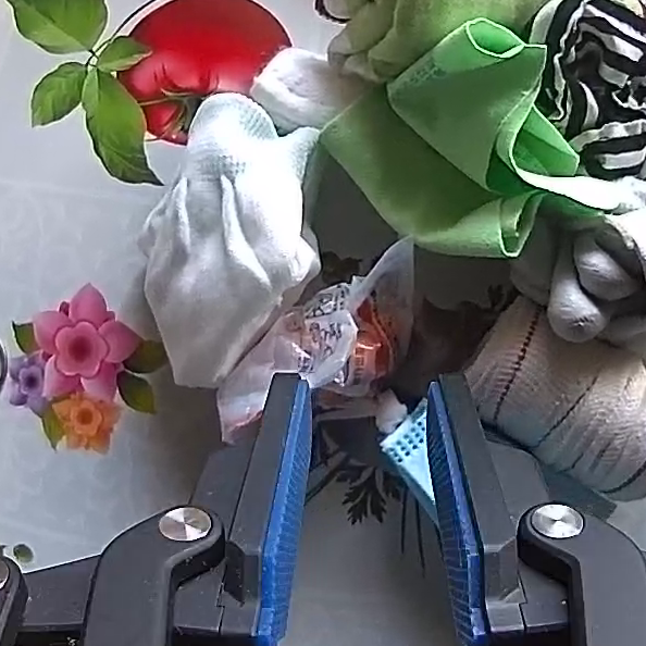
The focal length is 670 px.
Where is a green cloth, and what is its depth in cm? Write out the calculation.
Position in the image: (454, 156)
Edges: (411, 67), (531, 230)
Size in pixels = √((531 − 411)² + (230 − 67)²) = 202 px
Actual size ≈ 5.8 cm
Distance = focal length × actual size ÷ size in pixels = 670 × 5.8 ÷ 202 = 19.2 cm
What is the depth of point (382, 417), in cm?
20.5
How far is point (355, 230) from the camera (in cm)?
23.4
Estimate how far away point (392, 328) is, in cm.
20.1
